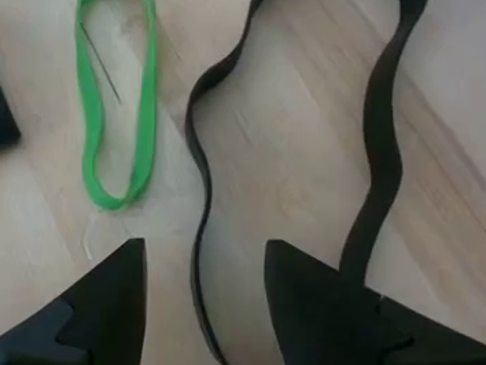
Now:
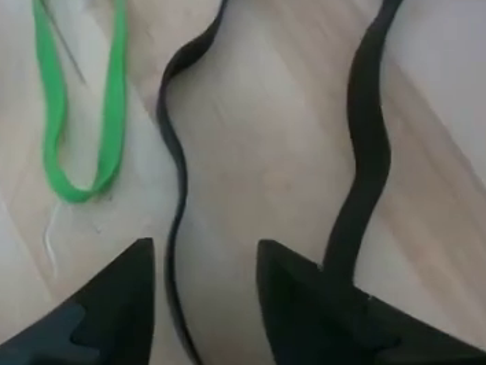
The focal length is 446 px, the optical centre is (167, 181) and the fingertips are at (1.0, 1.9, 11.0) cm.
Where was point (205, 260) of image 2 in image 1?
[228, 265]
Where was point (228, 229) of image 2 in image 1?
[250, 236]
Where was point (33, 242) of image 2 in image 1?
[73, 244]
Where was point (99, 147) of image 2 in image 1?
[132, 160]
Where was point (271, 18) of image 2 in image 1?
[291, 41]
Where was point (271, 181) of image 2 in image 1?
[289, 192]
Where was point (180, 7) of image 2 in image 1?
[207, 32]
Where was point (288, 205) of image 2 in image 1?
[306, 214]
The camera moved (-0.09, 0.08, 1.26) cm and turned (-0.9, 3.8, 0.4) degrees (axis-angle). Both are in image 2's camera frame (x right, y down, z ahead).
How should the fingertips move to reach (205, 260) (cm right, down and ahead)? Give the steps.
Match in image 1: (228, 265)
Lens distortion: small
Corrected for the turn = (228, 265) rotated by (0.9, -3.8, -0.4) degrees = (199, 257)
Shift in x = 199 - 205 = -6 px, too small to triangulate
Estimated depth ~ 12.0 cm
Right of the camera = (x - centre x) * depth / focal length = (205 - 167) * 12.0 / 446 = 1.0 cm
Down from the camera = (y - centre y) * depth / focal length = (260 - 181) * 12.0 / 446 = 2.1 cm
From the fingertips = (right, down, depth) - fingertips = (1.0, 2.1, 12.0) - (1.0, 1.9, 11.0) = (0.0, 0.2, 1.0) cm
If I closed now, would that point be between the fingertips? maybe
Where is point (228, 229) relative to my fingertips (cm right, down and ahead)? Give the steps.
Match in image 1: (250, 236)
Lens distortion: small
Corrected for the turn = (250, 236) rotated by (0.9, -3.8, -0.4) degrees = (220, 228)
Shift in x = 220 - 228 = -8 px, too small to triangulate
Estimated depth ~ 12.2 cm
Right of the camera = (x - centre x) * depth / focal length = (228 - 167) * 12.2 / 446 = 1.7 cm
Down from the camera = (y - centre y) * depth / focal length = (229 - 181) * 12.2 / 446 = 1.3 cm
From the fingertips = (right, down, depth) - fingertips = (1.7, 1.3, 12.2) - (1.0, 1.9, 11.0) = (0.7, -0.6, 1.2) cm
If I closed now, would that point be between the fingertips? maybe
